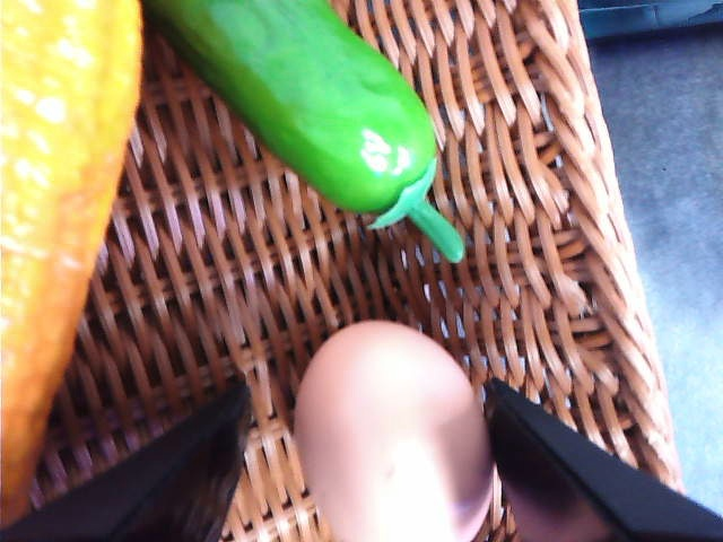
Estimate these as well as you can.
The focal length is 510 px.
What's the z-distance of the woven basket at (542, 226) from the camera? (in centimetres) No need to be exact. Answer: 12 centimetres, roughly.
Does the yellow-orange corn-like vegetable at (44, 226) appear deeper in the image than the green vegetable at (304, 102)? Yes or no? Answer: no
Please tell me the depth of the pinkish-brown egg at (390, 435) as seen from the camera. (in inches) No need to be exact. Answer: 4 inches, roughly.
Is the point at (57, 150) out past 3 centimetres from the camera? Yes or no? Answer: yes
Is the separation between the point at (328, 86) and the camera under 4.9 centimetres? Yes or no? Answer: no
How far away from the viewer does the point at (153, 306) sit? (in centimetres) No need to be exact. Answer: Maybe 12 centimetres.
